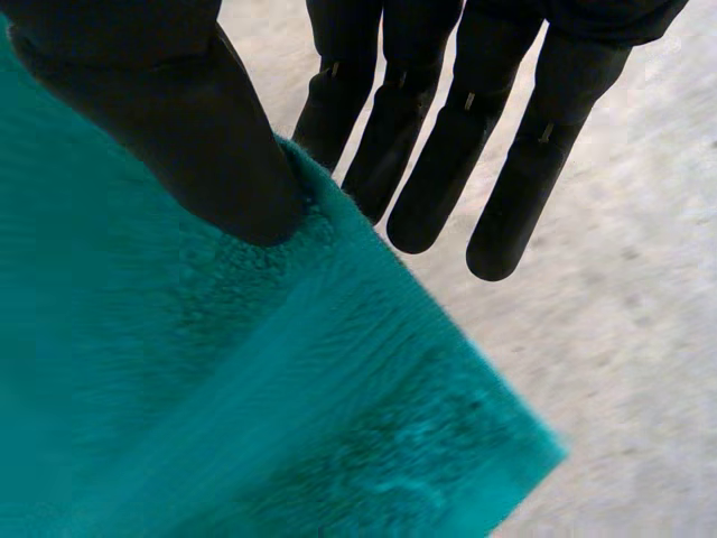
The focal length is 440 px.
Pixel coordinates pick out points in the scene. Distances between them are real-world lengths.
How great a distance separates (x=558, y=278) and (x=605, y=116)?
0.221m

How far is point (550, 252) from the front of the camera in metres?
0.524

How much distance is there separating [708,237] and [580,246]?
150 millimetres

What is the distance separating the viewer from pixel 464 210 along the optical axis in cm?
54.0

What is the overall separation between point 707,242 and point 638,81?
0.723ft

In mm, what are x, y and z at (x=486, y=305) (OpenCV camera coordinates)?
(155, 47, 517)

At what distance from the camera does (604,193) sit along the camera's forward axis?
535 millimetres

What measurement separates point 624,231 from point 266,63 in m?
0.505

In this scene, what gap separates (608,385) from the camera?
1.619 feet

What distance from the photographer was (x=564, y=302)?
0.513 m

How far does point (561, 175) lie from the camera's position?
0.542 m

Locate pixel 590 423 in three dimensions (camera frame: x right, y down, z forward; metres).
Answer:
(0.263, 0.175, 0.487)

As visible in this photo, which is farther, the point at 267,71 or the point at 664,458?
the point at 267,71

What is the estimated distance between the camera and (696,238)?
51.9cm

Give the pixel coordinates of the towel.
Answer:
[225,382]

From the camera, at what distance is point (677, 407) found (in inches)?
19.12
